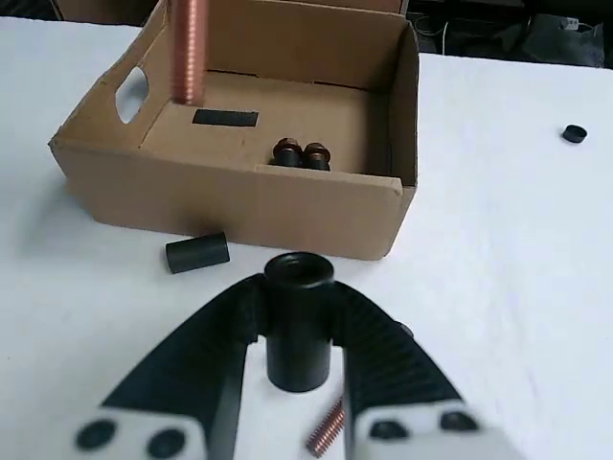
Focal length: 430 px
- the loose sleeve at [196, 253] est. width: 0.02 meters.
- deeper object, the black sleeve at [299, 327] vs the loose sleeve at [196, 253]: The loose sleeve.
- sensor-to-box at [240, 205] distance: 0.24 meters.
